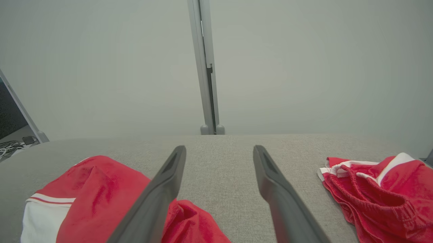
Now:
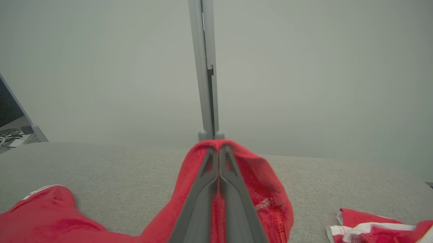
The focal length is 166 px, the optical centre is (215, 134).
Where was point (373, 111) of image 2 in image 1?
[353, 97]
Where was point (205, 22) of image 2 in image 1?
[204, 27]
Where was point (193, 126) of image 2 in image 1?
[194, 122]
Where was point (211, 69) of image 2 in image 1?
[210, 67]
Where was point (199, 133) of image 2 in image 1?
[201, 128]
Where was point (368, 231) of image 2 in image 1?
[349, 166]
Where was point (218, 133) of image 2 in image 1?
[218, 126]
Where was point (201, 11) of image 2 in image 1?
[200, 18]
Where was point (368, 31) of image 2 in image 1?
[341, 28]
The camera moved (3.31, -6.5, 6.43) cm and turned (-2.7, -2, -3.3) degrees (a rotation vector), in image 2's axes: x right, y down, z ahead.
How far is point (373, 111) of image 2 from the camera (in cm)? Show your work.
In image 1: (353, 97)
Lens distortion: too large to triangulate
Depth ≈ 54.3 cm
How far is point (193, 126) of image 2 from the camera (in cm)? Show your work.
In image 1: (194, 122)
Lens distortion: small
Corrected for the turn = (194, 122) rotated by (2.7, 2, 3.3) degrees = (201, 113)
Disparity in y = 113 − 126 = -13 px
Pixels from centre = 113 − 134 = -21 px
Depth = (focal length × move down − pixels from centre × move ahead) / disparity = (166 × (-6.5) − (-21) × 6.43) / (-13) = (-1079 − (-135.03)) / (-13) = -943.97 / (-13) = 72.6 cm
